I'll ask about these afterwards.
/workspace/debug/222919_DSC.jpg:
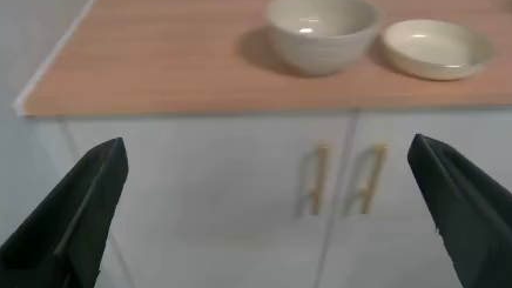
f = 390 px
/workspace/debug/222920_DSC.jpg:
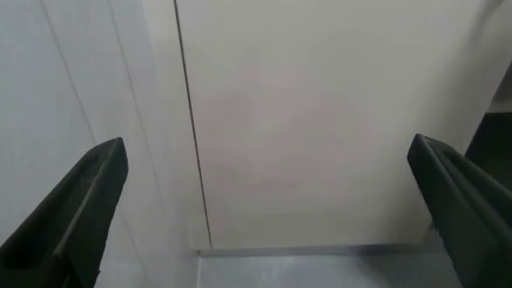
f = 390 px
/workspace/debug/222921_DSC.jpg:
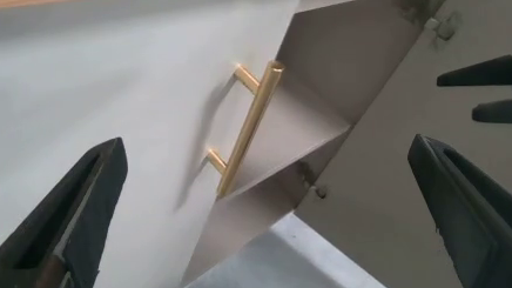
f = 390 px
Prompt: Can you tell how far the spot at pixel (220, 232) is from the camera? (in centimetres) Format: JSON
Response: {"answer_cm": 71.7}

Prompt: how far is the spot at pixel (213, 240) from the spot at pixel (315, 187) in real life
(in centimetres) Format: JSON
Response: {"answer_cm": 27.6}

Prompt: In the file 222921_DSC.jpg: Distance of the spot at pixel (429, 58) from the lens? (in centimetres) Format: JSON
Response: {"answer_cm": 60.2}

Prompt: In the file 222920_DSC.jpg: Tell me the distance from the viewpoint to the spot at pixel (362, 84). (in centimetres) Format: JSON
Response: {"answer_cm": 57.2}

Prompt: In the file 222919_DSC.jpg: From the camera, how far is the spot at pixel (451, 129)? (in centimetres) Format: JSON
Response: {"answer_cm": 45.5}

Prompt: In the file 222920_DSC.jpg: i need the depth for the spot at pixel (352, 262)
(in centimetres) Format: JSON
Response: {"answer_cm": 80.6}

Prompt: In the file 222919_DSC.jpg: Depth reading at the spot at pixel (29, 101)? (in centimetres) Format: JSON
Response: {"answer_cm": 41.2}

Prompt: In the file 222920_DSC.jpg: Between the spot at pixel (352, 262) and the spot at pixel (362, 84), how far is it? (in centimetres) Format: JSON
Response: {"answer_cm": 41.7}

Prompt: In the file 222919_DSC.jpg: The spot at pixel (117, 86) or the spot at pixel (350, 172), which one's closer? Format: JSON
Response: {"answer": "spot at pixel (117, 86)"}

